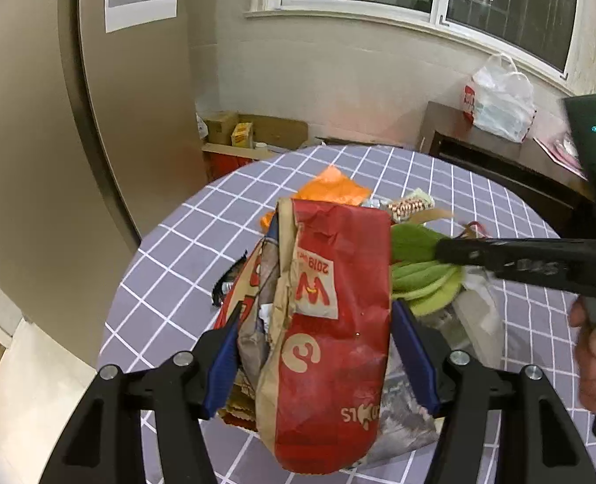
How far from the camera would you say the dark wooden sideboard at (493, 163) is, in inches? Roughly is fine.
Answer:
About 24in.
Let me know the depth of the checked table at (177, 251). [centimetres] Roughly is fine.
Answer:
About 24cm.
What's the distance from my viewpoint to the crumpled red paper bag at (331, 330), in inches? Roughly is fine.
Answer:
About 4in.
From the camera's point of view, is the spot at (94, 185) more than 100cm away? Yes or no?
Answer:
No.
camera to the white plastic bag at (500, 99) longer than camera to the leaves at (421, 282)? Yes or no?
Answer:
Yes.
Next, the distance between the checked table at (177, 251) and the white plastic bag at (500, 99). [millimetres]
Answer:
About 982mm.
